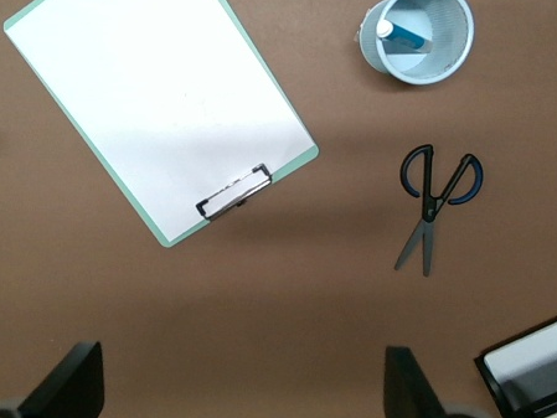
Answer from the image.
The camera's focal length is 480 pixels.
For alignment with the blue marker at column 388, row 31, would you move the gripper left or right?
right
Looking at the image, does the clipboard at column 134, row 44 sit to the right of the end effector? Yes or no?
no
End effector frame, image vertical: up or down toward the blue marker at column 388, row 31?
up
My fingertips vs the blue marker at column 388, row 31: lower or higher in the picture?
lower
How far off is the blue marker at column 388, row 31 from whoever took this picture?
416 mm
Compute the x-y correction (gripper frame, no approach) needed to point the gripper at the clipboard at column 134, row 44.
left by 145 mm / up by 170 mm
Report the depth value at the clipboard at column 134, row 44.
527 mm
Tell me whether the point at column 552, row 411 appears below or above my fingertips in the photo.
below
